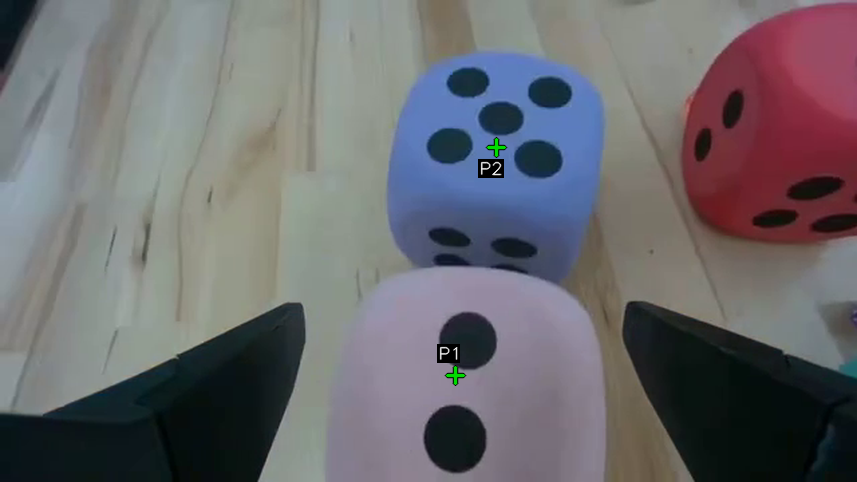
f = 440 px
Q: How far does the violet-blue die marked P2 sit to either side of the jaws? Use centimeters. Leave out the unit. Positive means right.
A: 1.4
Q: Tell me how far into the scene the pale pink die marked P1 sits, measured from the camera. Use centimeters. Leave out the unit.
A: 12.6
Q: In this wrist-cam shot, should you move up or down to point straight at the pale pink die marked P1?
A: down
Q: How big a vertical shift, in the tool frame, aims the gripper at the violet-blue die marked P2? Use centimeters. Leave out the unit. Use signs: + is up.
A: 3.4
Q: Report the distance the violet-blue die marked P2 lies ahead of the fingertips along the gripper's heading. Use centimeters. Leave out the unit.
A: 6.8
